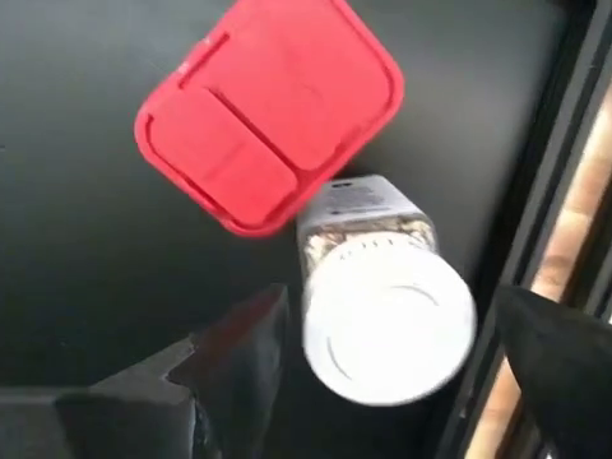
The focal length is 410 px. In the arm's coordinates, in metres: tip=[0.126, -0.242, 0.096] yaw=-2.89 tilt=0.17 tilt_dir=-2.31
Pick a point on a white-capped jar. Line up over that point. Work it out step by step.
White-capped jar: at (388, 316)
Spot straight below the gripper: (397, 302)
Error right in the image ≈ -0.005 m
Error up in the image ≈ 0.001 m
Image right, in the arm's axes = (cos(yaw), sin(yaw)) = (cos(-2.89), sin(-2.89)) = (-0.969, -0.249)
Image up, in the arm's axes = (-sin(yaw), cos(yaw)) = (0.249, -0.969)
Move = error right × image right + error up × image up = -0.005 × (-0.969, -0.249) + 0.001 × (0.249, -0.969) = (0.005, 0.000) m
Target = tip + move = (0.126, -0.242) + (0.005, 0.000) = (0.131, -0.242) m
Distance to move = √(0.005² + 0.000²) = 0.005 m
Lined up already (within 0.02 m)? 0.005 < 0.02, so yes
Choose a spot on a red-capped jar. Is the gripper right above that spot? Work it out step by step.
Red-capped jar: at (270, 111)
Spot straight below the gripper: (397, 302)
Error right in the image ≈ -0.032 m
Error up in the image ≈ 0.048 m
Image right, in the arm's axes = (cos(yaw), sin(yaw)) = (cos(-2.89), sin(-2.89)) = (-0.969, -0.249)
Image up, in the arm's axes = (-sin(yaw), cos(yaw)) = (0.249, -0.969)
Move = error right × image right + error up × image up = -0.032 × (-0.969, -0.249) + 0.048 × (0.249, -0.969) = (0.043, -0.039) m
Target = tip + move = (0.126, -0.242) + (0.043, -0.039) = (0.169, -0.281) m
Distance to move = √(0.043² + (-0.039)²) = 0.058 m
Lined up (within 0.02 m)? 0.058 ≥ 0.02, so no
